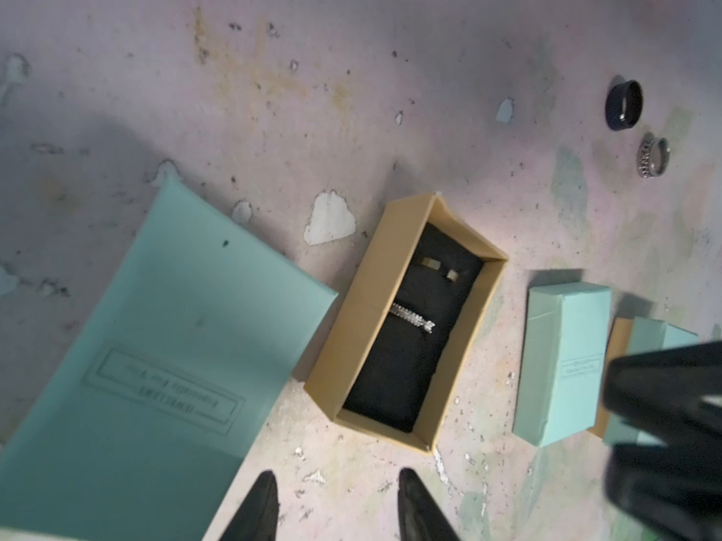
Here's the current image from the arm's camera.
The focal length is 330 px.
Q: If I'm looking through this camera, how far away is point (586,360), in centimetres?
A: 18.7 centimetres
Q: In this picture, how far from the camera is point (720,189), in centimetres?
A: 28.9 centimetres
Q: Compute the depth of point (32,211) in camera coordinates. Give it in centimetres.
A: 7.6 centimetres
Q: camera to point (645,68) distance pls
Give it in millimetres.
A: 210 millimetres
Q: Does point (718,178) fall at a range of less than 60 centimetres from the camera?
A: Yep
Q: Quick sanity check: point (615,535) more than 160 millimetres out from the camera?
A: Yep
